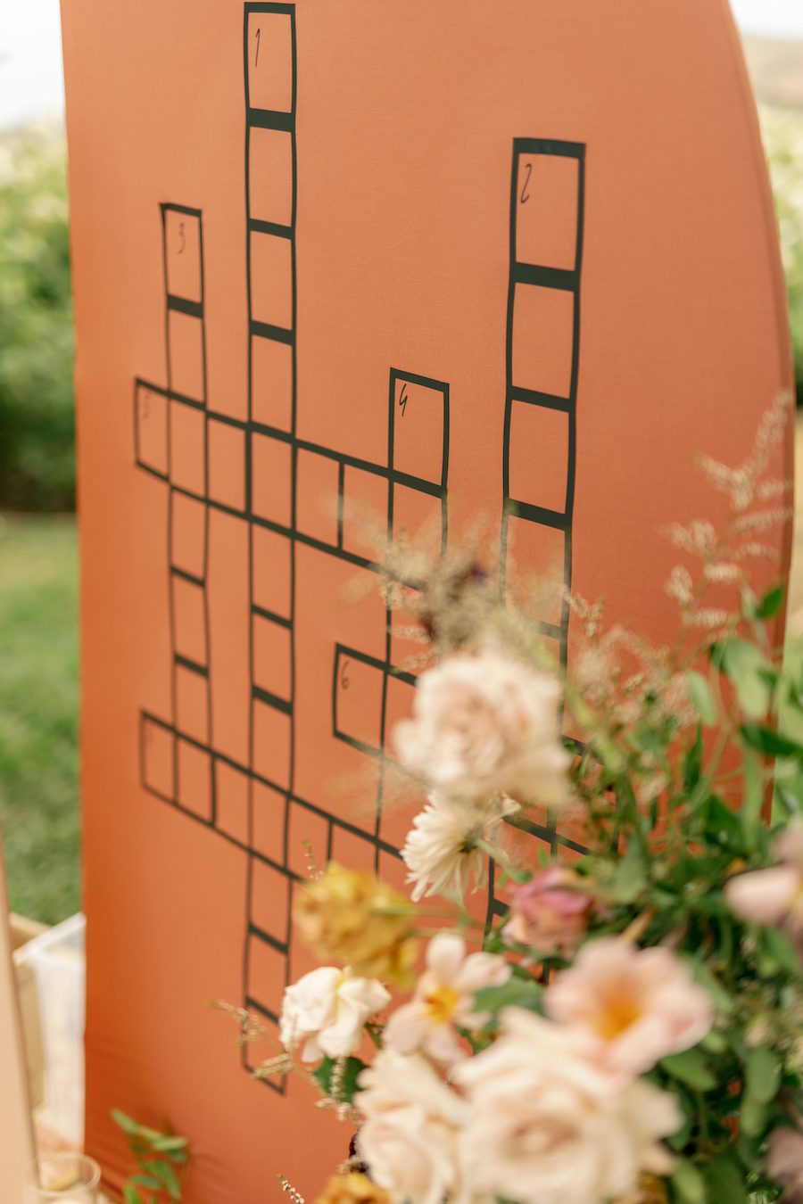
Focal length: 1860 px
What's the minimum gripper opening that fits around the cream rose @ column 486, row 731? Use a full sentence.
Measured across, the cream rose @ column 486, row 731 comes to 7.7 centimetres.

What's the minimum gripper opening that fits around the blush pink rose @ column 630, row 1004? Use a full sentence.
Measured across, the blush pink rose @ column 630, row 1004 comes to 7.6 centimetres.

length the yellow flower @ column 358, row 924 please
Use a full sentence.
The overall length of the yellow flower @ column 358, row 924 works out to 6.9 centimetres.

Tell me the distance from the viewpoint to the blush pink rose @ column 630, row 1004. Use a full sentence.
Seen from the camera, the blush pink rose @ column 630, row 1004 lies at a depth of 85.9 centimetres.

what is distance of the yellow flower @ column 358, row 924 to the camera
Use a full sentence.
The distance between the lens and the yellow flower @ column 358, row 924 is 94.1 centimetres.

